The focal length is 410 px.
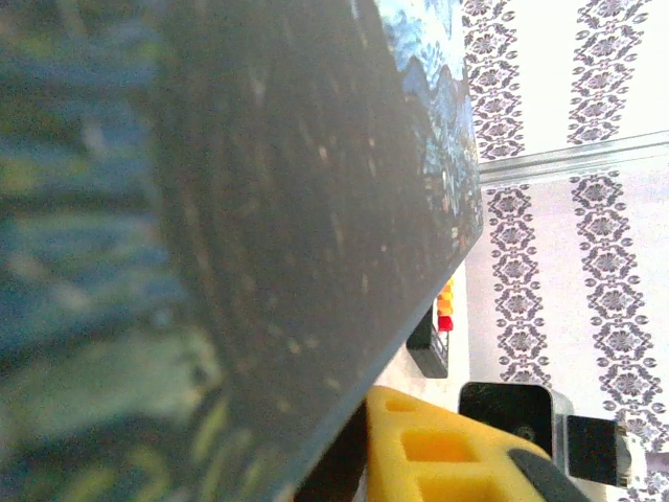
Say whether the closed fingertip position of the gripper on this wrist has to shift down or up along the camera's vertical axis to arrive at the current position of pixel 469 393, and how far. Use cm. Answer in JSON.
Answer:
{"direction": "down", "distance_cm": 3.0}

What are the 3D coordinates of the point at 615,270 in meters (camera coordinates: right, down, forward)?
(0.438, 0.024, 0.619)

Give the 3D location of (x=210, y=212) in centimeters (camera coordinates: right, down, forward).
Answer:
(-1.1, -0.4, 3.7)

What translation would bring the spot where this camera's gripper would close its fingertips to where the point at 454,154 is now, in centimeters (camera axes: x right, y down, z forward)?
(3.0, -5.9, 0.7)

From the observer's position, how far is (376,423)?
0.236ft

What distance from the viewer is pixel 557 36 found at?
48.4cm

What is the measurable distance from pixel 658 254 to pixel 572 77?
293mm

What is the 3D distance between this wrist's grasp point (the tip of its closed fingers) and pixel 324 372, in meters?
0.05

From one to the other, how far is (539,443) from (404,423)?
122 mm

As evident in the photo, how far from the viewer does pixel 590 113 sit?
0.60 m

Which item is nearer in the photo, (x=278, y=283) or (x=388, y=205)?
(x=278, y=283)

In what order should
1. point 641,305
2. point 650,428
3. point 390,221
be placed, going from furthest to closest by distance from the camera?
point 641,305 → point 650,428 → point 390,221

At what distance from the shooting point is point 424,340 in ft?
1.01

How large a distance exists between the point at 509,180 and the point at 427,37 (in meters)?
0.71

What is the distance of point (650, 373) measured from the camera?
559mm

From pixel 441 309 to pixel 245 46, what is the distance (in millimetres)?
325

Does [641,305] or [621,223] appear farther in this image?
[621,223]

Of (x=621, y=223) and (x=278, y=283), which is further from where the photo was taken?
(x=621, y=223)

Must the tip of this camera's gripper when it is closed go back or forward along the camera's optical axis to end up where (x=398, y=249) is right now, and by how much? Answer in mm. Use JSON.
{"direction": "back", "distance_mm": 25}

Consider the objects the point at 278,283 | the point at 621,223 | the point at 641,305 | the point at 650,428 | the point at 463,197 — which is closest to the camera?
the point at 278,283

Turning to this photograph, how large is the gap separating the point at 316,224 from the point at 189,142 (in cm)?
1.8

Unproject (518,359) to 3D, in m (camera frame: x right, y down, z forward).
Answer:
(0.298, 0.163, 0.636)

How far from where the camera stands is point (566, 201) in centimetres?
68.4

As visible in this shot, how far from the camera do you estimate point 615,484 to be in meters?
0.15

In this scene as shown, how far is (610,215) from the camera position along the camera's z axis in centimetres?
64.7

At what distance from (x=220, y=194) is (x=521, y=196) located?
2.536 ft

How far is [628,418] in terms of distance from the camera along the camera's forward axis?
21.80 inches
